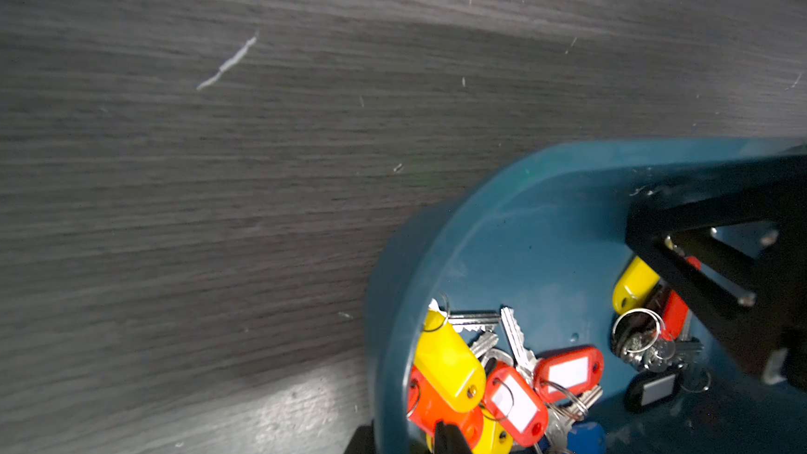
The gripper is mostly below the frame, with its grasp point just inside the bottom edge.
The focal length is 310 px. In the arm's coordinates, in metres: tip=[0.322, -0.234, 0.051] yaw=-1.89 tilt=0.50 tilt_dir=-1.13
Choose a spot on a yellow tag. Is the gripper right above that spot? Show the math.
Yellow tag: pixel (448, 364)
Where the gripper would land: (366, 392)
Gap right in the picture ~ 0.023 m
Gap up in the picture ~ 0.016 m
Picture right, in the arm's axes = (cos(yaw), sin(yaw)) = (cos(-1.89), sin(-1.89)) = (-0.314, -0.949)
Picture up, in the arm's axes = (-sin(yaw), cos(yaw)) = (0.949, -0.314)
Move = gap right * picture right + gap up * picture up = 0.023 * (-0.314, -0.949) + 0.016 * (0.949, -0.314) = (0.008, -0.027) m
Target = tip + move = (0.322, -0.234) + (0.008, -0.027) = (0.330, -0.261) m
Length of the move = sqrt(0.008**2 + (-0.027)**2) = 0.028 m
Lined up (within 0.02 m)? 0.028 >= 0.02, so no
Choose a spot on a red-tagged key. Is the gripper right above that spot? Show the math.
Red-tagged key: pixel (513, 403)
Where the gripper would land: (366, 392)
Gap right in the picture ~ 0.058 m
Gap up in the picture ~ -0.008 m
Picture right, in the arm's axes = (cos(yaw), sin(yaw)) = (cos(-1.89), sin(-1.89)) = (-0.314, -0.949)
Picture up, in the arm's axes = (-sin(yaw), cos(yaw)) = (0.949, -0.314)
Move = gap right * picture right + gap up * picture up = 0.058 * (-0.314, -0.949) + (-0.008) * (0.949, -0.314) = (-0.026, -0.053) m
Target = tip + move = (0.322, -0.234) + (-0.026, -0.053) = (0.296, -0.287) m
Length of the move = sqrt((-0.026)**2 + (-0.053)**2) = 0.059 m
Lined up (within 0.02 m)? 0.059 >= 0.02, so no
